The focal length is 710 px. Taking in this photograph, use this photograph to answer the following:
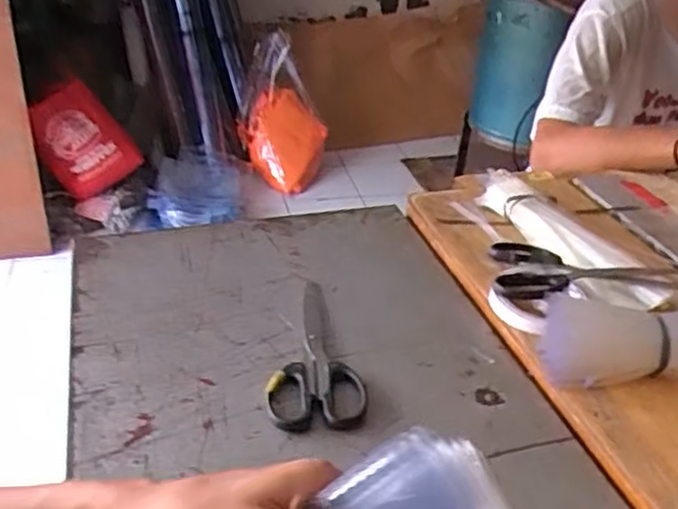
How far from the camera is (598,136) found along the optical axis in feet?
3.01

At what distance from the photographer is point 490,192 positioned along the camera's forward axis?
31.37 inches

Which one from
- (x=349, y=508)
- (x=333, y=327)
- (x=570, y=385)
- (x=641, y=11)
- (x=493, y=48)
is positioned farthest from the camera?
(x=493, y=48)

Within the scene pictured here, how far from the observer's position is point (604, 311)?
1.840ft

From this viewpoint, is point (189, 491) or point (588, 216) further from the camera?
point (588, 216)

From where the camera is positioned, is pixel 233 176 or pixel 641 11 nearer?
pixel 641 11

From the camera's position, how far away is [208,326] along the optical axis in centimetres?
62.4

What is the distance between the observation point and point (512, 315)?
24.17 inches

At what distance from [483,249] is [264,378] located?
0.914ft

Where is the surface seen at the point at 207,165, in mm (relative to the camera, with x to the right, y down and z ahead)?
(-501, -340, 2776)

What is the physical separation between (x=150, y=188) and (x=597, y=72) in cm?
192.9

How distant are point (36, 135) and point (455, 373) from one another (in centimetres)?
207.6

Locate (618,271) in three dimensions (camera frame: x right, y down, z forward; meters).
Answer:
(0.263, 0.016, 0.647)

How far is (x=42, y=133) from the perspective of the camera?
2.33 m

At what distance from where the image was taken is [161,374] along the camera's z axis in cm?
56.6

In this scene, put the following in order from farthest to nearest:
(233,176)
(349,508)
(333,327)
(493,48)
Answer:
1. (233,176)
2. (493,48)
3. (333,327)
4. (349,508)

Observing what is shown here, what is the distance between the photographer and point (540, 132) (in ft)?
3.26

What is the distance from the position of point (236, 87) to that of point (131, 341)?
237.9cm

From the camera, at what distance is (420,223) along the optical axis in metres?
0.78

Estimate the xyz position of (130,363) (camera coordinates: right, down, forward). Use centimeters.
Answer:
(-16.7, 8.8, 57.8)

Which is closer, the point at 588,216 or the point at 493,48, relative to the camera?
the point at 588,216

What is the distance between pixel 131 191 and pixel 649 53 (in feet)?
6.14

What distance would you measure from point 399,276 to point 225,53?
2.33m
